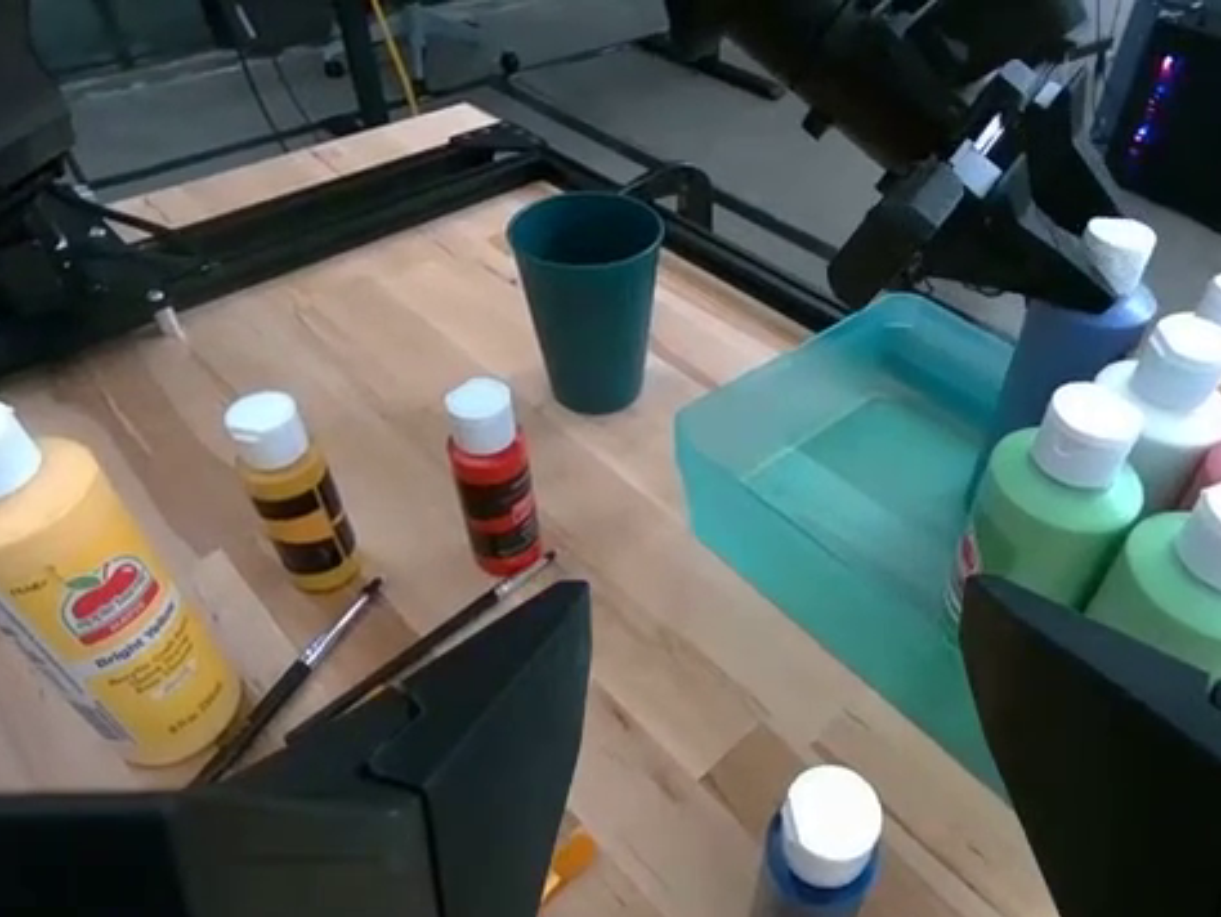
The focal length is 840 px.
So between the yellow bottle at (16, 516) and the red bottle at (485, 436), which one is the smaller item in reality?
The red bottle.
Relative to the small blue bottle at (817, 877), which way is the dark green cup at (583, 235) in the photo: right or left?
Left.
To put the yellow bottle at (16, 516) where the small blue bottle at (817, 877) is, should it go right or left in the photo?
Right.
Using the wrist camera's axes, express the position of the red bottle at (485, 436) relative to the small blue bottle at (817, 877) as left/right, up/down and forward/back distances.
Left by 12.4 centimeters, up by 12.5 centimeters, forward by 12.0 centimeters.
